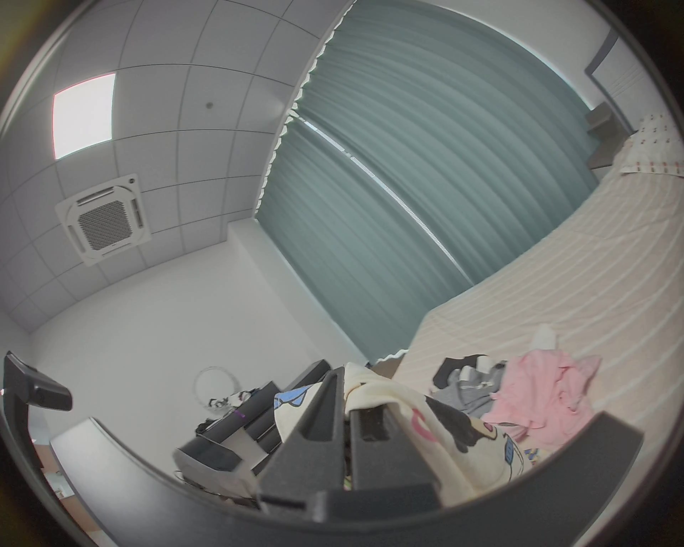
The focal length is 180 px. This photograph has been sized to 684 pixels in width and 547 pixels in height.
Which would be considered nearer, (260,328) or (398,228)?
(398,228)

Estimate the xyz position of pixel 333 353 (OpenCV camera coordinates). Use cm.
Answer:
(-10.1, 102.4, 224.7)

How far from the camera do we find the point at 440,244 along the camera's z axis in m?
1.335

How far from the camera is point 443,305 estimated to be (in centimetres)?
123.9

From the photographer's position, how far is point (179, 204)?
162.4 cm

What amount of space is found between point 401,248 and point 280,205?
66.57 inches

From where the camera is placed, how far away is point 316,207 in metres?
1.958

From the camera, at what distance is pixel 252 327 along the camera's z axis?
2240 millimetres

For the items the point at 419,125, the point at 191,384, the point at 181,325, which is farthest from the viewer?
the point at 181,325

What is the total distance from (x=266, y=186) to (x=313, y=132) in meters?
1.123

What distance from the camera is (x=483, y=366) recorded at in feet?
1.371

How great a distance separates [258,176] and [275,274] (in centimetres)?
138.2

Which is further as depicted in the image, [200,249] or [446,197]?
[200,249]

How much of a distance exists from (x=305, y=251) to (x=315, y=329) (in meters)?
1.009

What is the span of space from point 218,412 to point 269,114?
10.902 feet

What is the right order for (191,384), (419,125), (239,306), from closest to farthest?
(419,125) → (191,384) → (239,306)

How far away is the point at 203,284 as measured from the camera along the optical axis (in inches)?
85.80

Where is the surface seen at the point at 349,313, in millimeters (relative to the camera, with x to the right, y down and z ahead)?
(97, 491, 2268)

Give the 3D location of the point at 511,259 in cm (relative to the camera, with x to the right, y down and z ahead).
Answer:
(121.4, -10.1, 103.1)

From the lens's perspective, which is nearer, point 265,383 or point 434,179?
point 434,179

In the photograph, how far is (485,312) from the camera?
0.732 metres

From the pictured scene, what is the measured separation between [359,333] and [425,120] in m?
2.305

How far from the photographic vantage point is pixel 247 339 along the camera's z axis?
2119 millimetres
